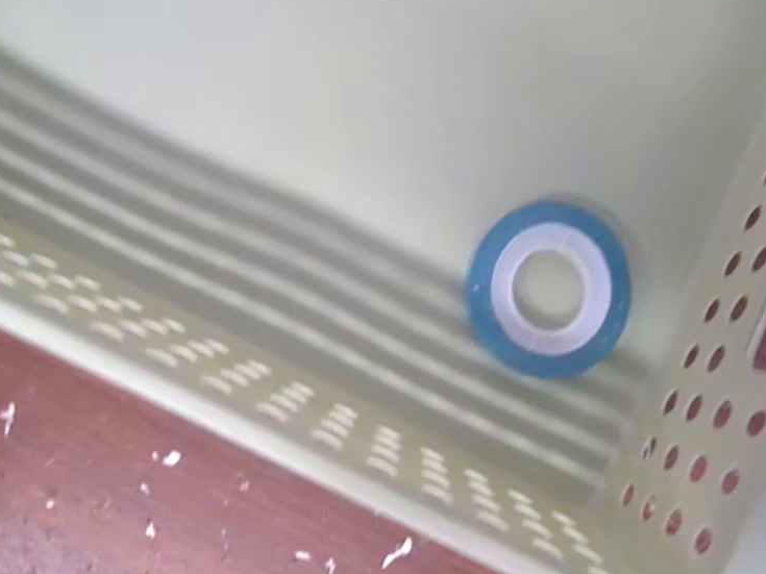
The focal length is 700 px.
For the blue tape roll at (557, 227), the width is 55 millimetres.
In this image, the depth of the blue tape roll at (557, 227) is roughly 237 millimetres.
